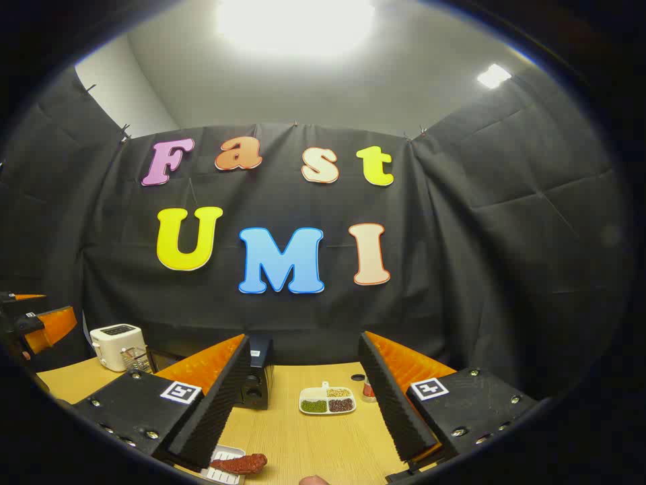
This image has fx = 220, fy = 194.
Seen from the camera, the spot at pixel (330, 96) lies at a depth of 182 centimetres.
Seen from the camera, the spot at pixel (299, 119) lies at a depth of 219 centimetres.
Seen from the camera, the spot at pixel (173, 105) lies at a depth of 159 centimetres.
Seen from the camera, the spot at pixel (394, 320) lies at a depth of 80 centimetres.
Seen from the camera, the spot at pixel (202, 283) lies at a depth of 76 centimetres.
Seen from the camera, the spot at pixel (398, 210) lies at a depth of 94 centimetres.
